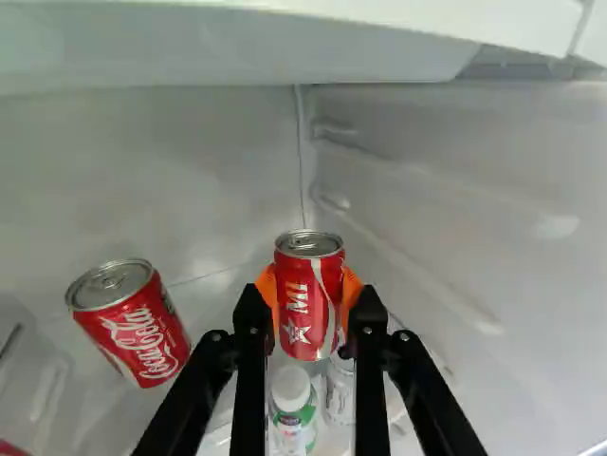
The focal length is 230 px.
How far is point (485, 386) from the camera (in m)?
0.181
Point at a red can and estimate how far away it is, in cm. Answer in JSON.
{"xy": [119, 301], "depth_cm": 15.0}
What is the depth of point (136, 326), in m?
0.161
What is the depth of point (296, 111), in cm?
29.9
